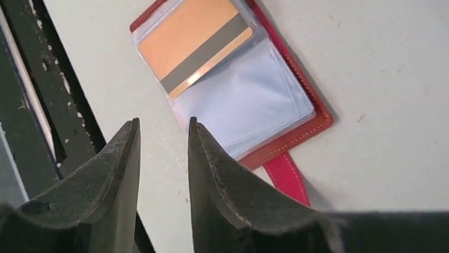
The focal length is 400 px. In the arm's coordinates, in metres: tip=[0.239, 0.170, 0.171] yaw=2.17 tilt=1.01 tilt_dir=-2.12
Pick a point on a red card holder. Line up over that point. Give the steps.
Red card holder: pixel (293, 137)
Spot straight below the gripper: (284, 106)
Error right in the picture ~ 0.005 m
Error up in the picture ~ -0.023 m
Picture right, in the arm's axes = (cos(yaw), sin(yaw)) = (cos(2.17), sin(2.17)) = (-0.564, 0.826)
Picture up, in the arm's axes = (-sin(yaw), cos(yaw)) = (-0.826, -0.564)
Move = error right * picture right + error up * picture up = 0.005 * (-0.564, 0.826) + (-0.023) * (-0.826, -0.564) = (0.016, 0.017) m
New position = tip + move = (0.239, 0.170) + (0.016, 0.017) = (0.255, 0.187) m
Length of the move = sqrt(0.016**2 + 0.017**2) = 0.023 m
Lined up before the move (within 0.02 m)? 0.023 >= 0.02, so no
